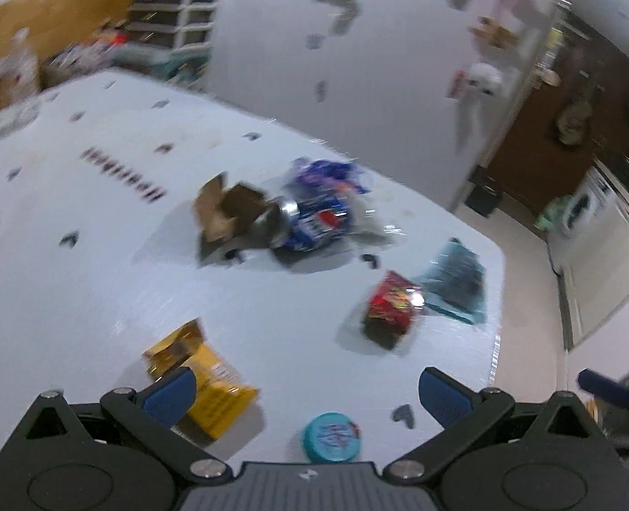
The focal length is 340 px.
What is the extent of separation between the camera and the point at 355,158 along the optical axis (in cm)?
117.8

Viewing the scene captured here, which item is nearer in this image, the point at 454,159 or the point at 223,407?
the point at 223,407

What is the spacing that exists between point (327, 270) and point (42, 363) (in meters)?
0.331

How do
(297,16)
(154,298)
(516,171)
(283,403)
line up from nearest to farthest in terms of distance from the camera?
(283,403), (154,298), (297,16), (516,171)

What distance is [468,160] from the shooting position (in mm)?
980

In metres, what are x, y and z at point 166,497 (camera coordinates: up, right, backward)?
(-0.041, -0.026, -0.043)

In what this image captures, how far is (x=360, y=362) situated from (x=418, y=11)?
1.006 meters

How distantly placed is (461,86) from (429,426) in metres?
0.947

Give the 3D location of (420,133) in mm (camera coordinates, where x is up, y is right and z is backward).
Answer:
(400, 345, -1012)

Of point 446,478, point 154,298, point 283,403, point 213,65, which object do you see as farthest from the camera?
point 213,65

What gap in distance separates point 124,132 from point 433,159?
0.903 meters

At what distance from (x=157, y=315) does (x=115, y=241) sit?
12.3 centimetres

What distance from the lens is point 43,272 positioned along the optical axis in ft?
0.952

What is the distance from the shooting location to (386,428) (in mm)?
278

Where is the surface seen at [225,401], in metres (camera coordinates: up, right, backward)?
(-0.108, -0.067, -0.230)

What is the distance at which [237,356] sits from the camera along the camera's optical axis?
0.295 metres

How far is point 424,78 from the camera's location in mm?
904

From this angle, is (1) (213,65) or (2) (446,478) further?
(1) (213,65)

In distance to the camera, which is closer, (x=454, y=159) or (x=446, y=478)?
(x=446, y=478)

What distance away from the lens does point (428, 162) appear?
1.055 m

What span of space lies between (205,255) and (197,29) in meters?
1.179

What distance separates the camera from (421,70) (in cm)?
89.5

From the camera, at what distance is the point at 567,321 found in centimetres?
162.2
